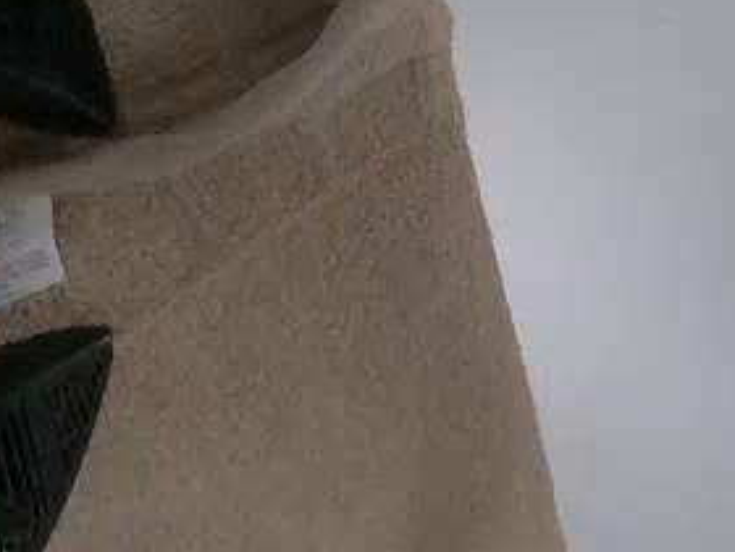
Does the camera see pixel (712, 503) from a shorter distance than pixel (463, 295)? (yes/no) no
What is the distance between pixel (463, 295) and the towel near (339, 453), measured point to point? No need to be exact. roughly 56 millimeters
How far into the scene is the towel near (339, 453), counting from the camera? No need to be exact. roughly 295 millimeters
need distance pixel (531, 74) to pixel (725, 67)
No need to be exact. roughly 94 millimeters
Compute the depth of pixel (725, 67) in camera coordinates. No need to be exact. roughly 338 millimeters
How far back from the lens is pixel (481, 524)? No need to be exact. roughly 335 millimeters
